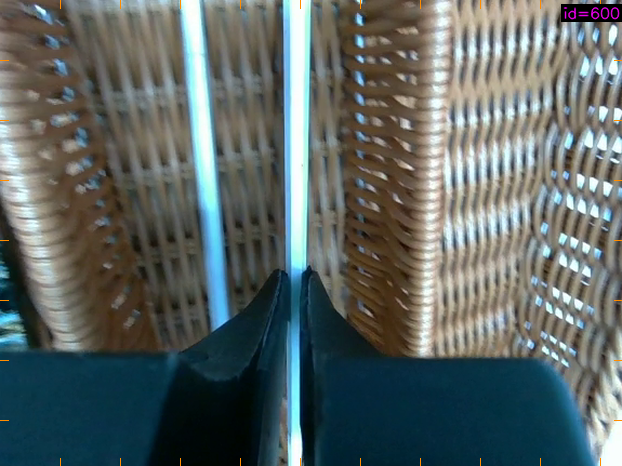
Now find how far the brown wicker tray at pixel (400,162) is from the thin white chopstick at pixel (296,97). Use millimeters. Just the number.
42
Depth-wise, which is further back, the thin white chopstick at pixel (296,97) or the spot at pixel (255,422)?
thin white chopstick at pixel (296,97)
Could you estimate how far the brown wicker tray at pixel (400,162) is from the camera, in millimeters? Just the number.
118
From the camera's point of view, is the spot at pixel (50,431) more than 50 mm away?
No.
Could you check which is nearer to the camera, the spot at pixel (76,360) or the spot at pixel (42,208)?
spot at pixel (76,360)
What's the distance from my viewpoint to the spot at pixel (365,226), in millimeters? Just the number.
149
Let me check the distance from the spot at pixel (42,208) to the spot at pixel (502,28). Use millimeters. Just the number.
159
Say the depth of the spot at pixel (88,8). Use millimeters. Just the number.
113
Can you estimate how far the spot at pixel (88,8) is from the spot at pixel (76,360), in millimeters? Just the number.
113
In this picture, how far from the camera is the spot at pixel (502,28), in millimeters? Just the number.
154
